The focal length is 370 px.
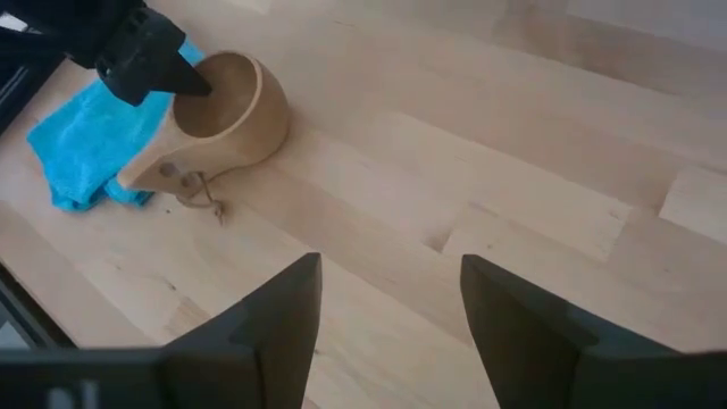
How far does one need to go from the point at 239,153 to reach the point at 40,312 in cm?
26.6

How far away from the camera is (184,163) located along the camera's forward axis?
1.024ft

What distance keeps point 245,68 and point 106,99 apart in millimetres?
222

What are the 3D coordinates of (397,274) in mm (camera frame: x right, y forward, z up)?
(25, 282, -54)

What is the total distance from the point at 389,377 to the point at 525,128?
215 millimetres

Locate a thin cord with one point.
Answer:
[205,199]

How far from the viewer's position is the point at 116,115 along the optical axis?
419mm

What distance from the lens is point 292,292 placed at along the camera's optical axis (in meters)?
0.075

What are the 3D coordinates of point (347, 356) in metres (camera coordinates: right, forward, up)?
(-0.013, 0.273, -0.112)

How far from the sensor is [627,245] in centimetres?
24.8

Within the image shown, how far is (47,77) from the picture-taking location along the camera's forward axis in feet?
1.592

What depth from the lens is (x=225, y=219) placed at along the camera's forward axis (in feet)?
1.115

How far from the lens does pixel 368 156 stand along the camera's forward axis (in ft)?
1.054

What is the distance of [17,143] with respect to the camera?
0.460 m

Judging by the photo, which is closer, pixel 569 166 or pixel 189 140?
pixel 569 166

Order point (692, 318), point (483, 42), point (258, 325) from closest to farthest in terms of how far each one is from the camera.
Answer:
1. point (258, 325)
2. point (692, 318)
3. point (483, 42)

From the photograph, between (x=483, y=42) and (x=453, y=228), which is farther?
(x=483, y=42)

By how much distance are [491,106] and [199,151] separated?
24.4 centimetres
